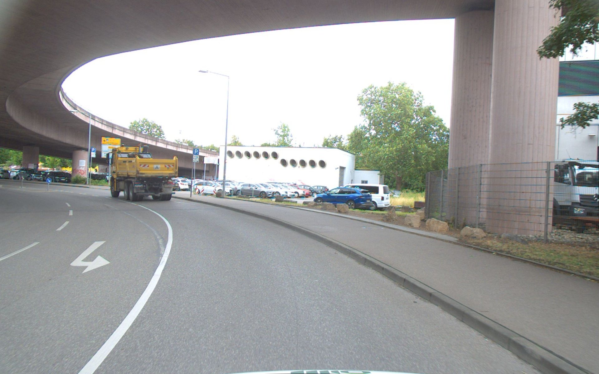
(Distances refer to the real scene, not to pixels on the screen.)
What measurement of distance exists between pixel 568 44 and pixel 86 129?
6525 centimetres

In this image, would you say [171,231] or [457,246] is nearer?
[457,246]

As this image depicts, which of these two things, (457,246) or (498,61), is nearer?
(457,246)

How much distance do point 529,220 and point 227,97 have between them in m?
24.7

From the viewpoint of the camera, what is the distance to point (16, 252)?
34.6 feet

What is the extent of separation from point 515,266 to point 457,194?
10109 mm

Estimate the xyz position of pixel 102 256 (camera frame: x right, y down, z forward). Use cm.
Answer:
(-405, 138, 1013)

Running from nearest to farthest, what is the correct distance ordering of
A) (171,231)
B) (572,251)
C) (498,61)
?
(572,251) < (171,231) < (498,61)

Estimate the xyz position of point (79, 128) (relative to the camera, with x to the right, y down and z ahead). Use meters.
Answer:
(-29.12, -6.80, 65.09)

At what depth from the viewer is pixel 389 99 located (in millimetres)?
79905

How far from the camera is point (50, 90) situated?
149ft

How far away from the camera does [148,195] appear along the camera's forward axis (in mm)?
30354

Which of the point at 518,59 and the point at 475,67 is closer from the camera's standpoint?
the point at 518,59

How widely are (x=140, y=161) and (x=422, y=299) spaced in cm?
2600

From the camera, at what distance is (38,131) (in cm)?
5704

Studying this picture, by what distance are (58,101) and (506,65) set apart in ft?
149

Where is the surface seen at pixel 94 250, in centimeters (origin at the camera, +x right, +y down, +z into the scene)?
(-461, 139, 1103)

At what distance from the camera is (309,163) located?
74916mm

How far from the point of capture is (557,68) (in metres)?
15.6

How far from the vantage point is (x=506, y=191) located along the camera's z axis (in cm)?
1567

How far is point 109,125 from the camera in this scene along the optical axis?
6718 cm

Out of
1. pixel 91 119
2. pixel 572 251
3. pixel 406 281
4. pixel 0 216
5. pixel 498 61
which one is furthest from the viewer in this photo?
pixel 91 119

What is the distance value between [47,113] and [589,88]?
53.8 m
